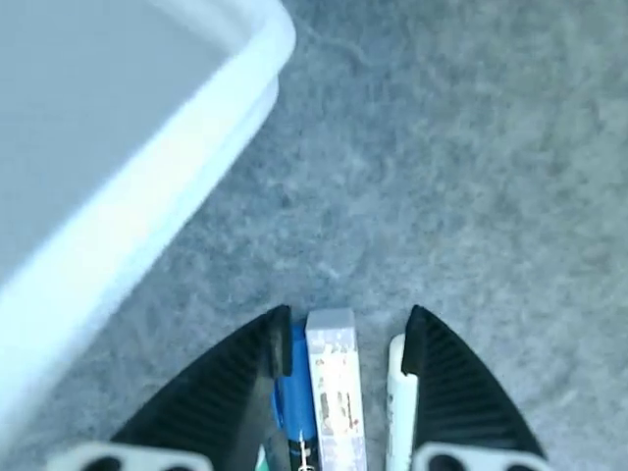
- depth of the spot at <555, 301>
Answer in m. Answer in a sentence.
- The z-distance from the camera to the spot at <555, 301> is 0.158 m.
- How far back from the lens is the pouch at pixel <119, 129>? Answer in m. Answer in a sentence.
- The photo places the pouch at pixel <119, 129> at a depth of 0.136 m.
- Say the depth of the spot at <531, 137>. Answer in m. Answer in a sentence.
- The spot at <531, 137> sits 0.142 m from the camera.
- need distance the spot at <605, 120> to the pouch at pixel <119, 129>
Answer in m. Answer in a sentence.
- The real-world distance between the spot at <605, 120> and the pouch at pixel <119, 129> is approximately 0.153 m.
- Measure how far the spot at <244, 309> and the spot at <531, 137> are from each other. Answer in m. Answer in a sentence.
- The estimated distance from the spot at <531, 137> to the spot at <244, 309> is 0.111 m.
